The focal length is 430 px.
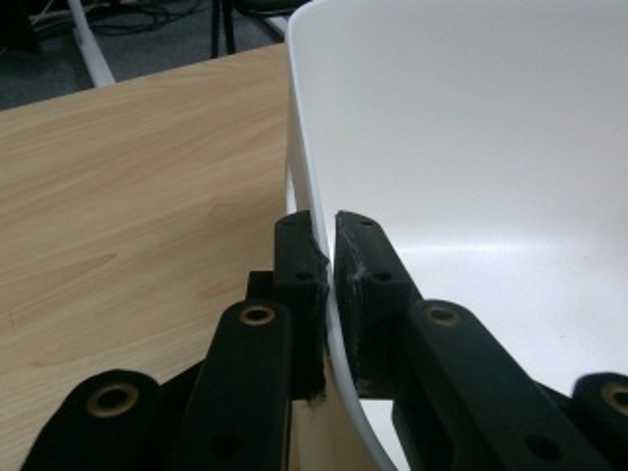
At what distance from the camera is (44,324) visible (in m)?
0.221

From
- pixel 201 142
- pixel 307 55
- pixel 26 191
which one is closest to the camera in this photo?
pixel 307 55

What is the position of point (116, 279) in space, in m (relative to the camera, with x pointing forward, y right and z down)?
(0.244, -0.117, 0.026)

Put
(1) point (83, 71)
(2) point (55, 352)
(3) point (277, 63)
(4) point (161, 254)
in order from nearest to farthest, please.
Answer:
(2) point (55, 352), (4) point (161, 254), (3) point (277, 63), (1) point (83, 71)

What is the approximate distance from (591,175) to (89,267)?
0.967 ft

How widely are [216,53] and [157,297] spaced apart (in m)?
1.161

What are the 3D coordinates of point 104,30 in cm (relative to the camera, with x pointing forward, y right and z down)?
(168.3, -85.8, -84.2)

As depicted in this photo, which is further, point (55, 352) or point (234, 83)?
point (234, 83)

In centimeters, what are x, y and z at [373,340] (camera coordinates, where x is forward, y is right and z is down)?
(7.9, 1.1, 1.9)

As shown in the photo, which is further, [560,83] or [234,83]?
[234,83]

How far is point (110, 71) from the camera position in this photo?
4.891 feet

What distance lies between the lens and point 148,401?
5.6 cm

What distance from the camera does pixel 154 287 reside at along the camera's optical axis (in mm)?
242

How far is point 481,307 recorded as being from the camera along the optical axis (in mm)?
242

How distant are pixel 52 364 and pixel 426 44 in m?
0.240

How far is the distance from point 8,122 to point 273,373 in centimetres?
38.2

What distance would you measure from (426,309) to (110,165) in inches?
11.61

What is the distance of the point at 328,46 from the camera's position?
0.188 metres

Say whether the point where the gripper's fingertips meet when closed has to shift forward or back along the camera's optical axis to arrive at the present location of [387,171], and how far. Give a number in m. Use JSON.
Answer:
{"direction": "forward", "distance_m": 0.119}

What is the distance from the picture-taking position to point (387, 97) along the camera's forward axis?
0.209 metres

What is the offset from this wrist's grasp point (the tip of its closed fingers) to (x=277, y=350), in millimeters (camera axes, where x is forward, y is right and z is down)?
(-50, -7, 9)

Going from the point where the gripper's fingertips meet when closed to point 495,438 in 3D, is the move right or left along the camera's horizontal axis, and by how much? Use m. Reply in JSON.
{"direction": "right", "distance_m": 0.019}

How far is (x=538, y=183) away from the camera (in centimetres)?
25.0

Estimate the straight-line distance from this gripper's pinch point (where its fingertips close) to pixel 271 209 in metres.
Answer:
0.181

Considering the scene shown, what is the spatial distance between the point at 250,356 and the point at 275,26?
182.7 centimetres

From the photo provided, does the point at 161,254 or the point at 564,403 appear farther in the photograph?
the point at 161,254

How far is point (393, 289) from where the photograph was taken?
0.252ft
